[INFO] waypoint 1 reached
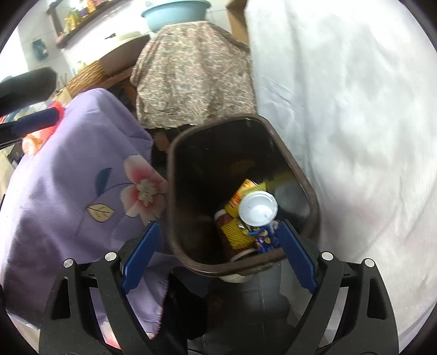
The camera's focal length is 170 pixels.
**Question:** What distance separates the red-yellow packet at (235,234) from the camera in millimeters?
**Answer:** The depth is 407 mm.

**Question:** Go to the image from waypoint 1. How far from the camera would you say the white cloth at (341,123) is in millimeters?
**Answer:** Depth: 123 mm.

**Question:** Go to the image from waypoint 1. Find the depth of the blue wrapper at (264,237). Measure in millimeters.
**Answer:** Depth: 356 mm.

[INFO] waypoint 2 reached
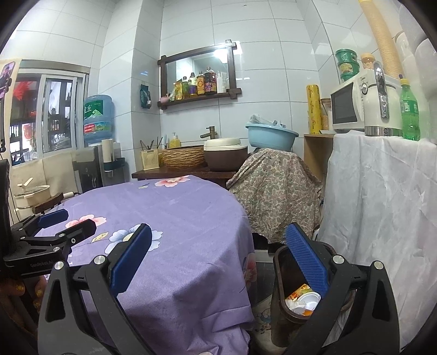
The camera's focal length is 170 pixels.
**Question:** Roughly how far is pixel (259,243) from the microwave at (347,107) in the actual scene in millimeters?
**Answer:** Best guess: 1026 mm.

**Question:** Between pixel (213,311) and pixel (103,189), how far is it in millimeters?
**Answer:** Estimated: 713 mm.

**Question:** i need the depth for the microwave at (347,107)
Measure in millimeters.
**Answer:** I'd say 583 mm.

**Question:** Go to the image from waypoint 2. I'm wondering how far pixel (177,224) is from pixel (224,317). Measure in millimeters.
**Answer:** Straight line: 243 mm.

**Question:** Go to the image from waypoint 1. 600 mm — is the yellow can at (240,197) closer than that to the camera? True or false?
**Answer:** True

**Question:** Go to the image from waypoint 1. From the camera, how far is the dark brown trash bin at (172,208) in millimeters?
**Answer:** Approximately 245 mm.

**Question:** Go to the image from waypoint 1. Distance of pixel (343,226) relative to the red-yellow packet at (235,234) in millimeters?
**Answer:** Approximately 318 mm.

